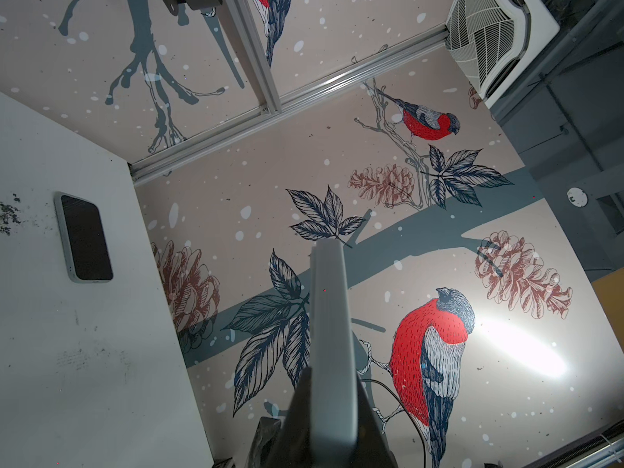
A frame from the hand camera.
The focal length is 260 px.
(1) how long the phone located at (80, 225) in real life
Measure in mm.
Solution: Roughly 152 millimeters
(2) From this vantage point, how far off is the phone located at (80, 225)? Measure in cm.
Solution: Roughly 46.2 centimeters
